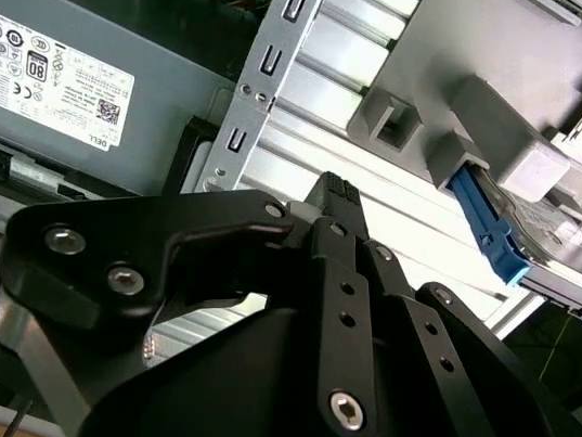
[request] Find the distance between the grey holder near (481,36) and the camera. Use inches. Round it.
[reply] 12 inches
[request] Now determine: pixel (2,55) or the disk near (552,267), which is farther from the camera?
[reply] the disk near (552,267)
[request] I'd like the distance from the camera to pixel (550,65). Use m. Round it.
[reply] 0.31 metres
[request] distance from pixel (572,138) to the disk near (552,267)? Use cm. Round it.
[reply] 15 centimetres
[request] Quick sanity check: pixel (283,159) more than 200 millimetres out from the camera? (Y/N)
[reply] Y
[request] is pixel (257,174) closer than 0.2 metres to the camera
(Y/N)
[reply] N
